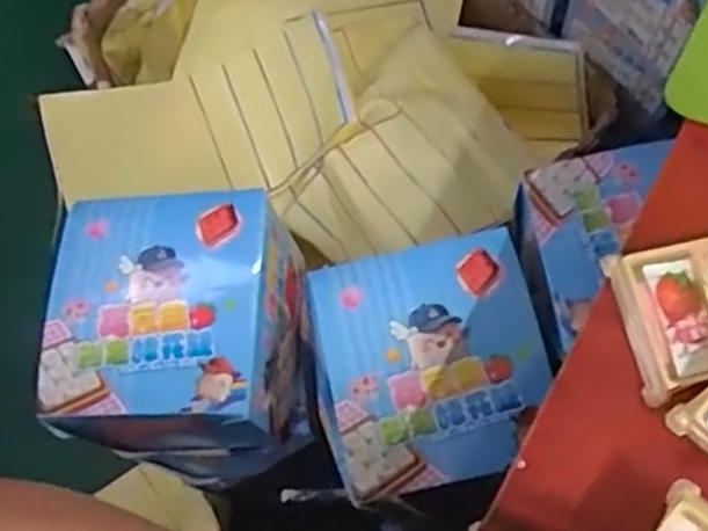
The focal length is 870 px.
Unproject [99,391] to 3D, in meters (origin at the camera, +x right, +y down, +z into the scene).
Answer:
(-0.169, 0.083, 0.580)

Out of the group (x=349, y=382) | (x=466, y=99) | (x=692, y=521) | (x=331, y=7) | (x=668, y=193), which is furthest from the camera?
(x=331, y=7)

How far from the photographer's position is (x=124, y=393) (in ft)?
1.897

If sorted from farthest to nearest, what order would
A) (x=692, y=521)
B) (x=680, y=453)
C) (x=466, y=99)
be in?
(x=466, y=99) > (x=680, y=453) > (x=692, y=521)

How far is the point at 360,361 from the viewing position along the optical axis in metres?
0.578

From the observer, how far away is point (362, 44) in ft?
3.361

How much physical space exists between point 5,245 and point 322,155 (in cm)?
94.9

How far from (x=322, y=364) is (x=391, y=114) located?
0.404m

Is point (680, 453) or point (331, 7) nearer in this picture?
point (680, 453)

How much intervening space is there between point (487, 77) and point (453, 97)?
12.5 cm

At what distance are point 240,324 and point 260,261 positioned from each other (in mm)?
49

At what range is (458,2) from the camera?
102.5cm

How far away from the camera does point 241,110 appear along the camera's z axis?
103.1 centimetres

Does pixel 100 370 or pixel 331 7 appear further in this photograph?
pixel 331 7

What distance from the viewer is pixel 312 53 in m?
1.001

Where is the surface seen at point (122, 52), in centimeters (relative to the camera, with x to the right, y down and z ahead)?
(-28.0, -25.7, 106.1)

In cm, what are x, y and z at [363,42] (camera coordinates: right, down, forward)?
(1.1, -26.3, 102.4)

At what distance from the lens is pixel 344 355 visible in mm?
581

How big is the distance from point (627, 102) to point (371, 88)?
0.910ft

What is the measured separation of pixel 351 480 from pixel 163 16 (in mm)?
663

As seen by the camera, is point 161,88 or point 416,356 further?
point 161,88

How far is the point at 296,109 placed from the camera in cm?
103.4

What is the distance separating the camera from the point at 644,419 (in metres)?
0.413
